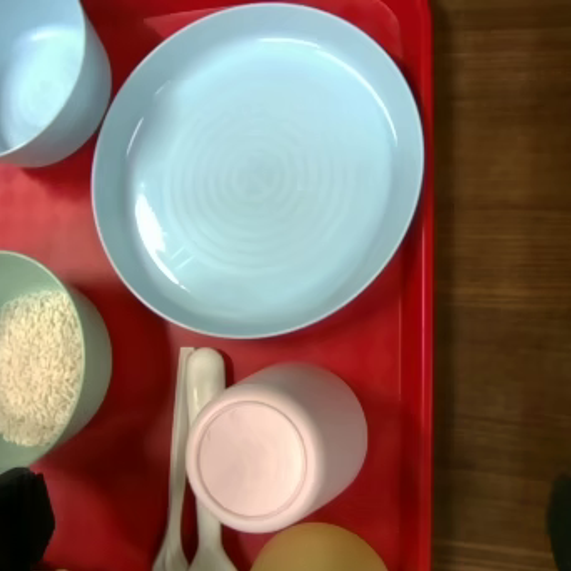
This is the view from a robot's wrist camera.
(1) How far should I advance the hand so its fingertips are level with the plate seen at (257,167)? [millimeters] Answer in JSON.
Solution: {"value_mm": 240}
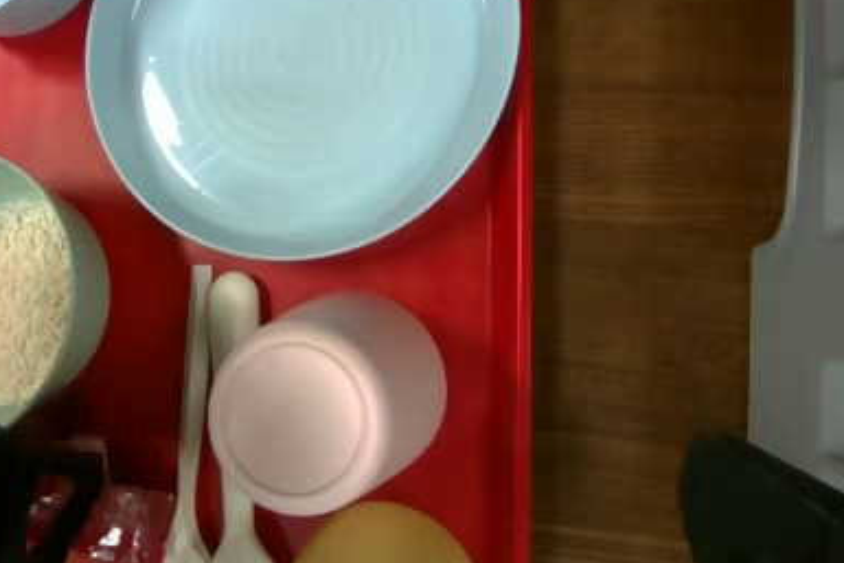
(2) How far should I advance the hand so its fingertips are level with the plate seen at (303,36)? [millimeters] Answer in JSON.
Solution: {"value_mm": 241}
